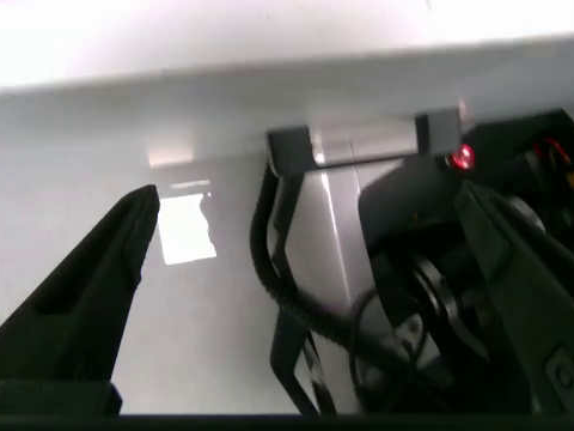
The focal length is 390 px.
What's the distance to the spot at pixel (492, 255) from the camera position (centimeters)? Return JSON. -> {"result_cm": 10}
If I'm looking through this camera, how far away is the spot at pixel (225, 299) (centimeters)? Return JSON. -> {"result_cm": 59}
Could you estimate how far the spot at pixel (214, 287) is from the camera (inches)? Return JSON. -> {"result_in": 23}
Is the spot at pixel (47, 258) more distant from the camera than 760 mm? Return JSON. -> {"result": false}
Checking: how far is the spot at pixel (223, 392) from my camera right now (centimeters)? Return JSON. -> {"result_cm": 60}
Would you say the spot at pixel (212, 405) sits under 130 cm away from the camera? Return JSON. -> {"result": true}
